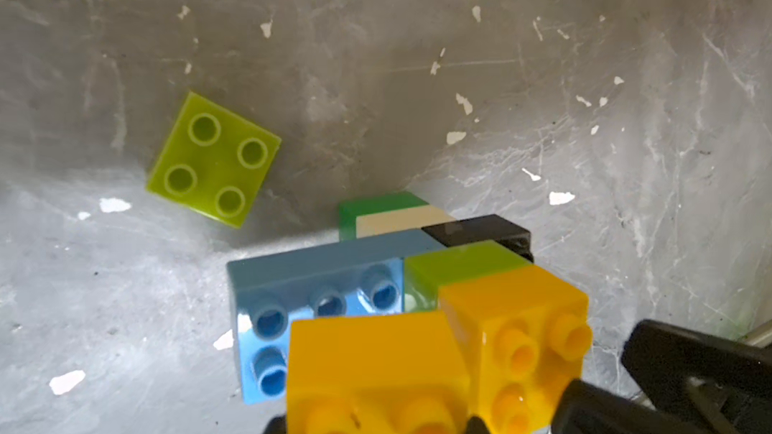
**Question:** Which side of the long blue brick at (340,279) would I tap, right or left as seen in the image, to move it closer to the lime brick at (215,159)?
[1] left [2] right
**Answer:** [2]

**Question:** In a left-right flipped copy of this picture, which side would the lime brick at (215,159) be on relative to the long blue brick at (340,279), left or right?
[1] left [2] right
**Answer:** [2]

